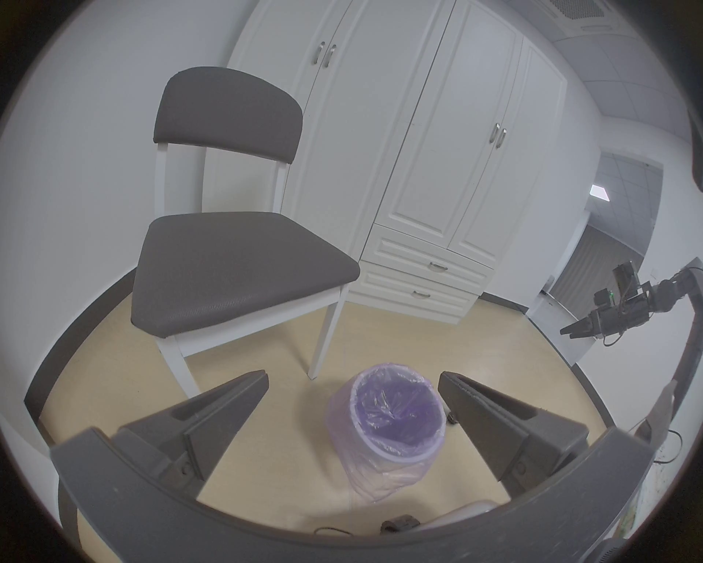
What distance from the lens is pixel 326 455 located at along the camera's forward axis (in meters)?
0.398

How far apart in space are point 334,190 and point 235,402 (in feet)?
2.591

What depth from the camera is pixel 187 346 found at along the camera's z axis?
0.189m

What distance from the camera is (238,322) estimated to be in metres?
0.238

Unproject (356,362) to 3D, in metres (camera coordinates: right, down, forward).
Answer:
(0.024, 0.315, 0.713)

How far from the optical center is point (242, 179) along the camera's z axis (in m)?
0.669

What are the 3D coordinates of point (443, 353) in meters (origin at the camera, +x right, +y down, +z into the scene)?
(0.484, 0.373, 0.897)

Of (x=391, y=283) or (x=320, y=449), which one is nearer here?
(x=320, y=449)

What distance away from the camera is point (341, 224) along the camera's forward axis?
0.807 m

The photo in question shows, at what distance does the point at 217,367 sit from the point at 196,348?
1.370ft

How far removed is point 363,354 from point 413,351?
0.269 meters

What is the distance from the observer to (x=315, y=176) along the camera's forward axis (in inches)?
27.28

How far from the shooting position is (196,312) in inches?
6.69

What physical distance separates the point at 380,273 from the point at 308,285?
2.265ft

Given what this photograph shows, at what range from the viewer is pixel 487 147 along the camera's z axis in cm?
61.8

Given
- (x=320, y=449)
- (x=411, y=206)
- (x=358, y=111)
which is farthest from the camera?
(x=411, y=206)

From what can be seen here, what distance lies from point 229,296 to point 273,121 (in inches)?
19.08

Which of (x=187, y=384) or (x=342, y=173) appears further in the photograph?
(x=342, y=173)

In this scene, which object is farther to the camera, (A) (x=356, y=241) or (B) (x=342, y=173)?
(A) (x=356, y=241)

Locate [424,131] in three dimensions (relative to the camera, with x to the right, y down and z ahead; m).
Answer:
(0.297, -0.603, 0.604)

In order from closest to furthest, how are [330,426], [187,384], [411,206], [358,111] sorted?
[187,384] → [330,426] → [358,111] → [411,206]

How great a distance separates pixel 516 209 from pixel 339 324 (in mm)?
1104

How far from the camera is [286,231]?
16.90 inches
